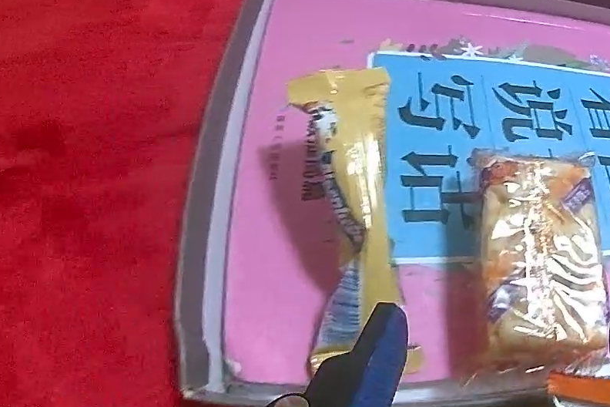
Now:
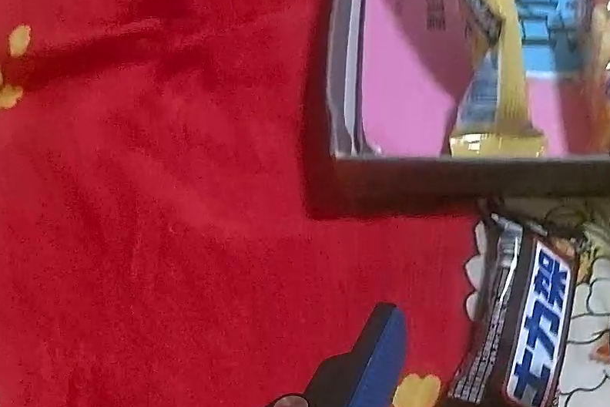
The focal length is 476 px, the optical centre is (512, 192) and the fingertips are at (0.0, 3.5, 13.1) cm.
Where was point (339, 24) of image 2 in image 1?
[197, 208]
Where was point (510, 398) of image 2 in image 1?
out of view
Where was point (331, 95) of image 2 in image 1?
[180, 317]
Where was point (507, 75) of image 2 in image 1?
[373, 291]
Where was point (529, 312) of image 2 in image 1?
out of view
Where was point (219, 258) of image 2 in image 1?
out of view
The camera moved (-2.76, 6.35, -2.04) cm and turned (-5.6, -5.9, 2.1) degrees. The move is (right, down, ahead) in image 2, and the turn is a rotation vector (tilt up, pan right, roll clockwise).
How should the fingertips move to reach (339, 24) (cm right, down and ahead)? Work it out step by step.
Same point in image 1: (197, 208)
Lens distortion: too large to triangulate
Estimated depth: about 16.9 cm
Right of the camera: about -6.8 cm
Down from the camera: about -6.5 cm
Offset = (right, down, depth) - fingertips = (-6.8, -6.5, 16.9) - (0.0, 3.5, 13.1) = (-6.8, -10.0, 3.8) cm
Would closing now pinch that exact spot? no
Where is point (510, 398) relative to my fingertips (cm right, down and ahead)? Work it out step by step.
Same point in image 1: out of view, so can't triangulate
Estimated depth: about 14.4 cm
Right of the camera: about -0.1 cm
Down from the camera: about 6.7 cm
Offset = (right, down, depth) - fingertips = (-0.1, 6.7, 14.4) - (0.0, 3.5, 13.1) = (-0.1, 3.2, 1.3) cm
Would closing now pinch that exact spot? no
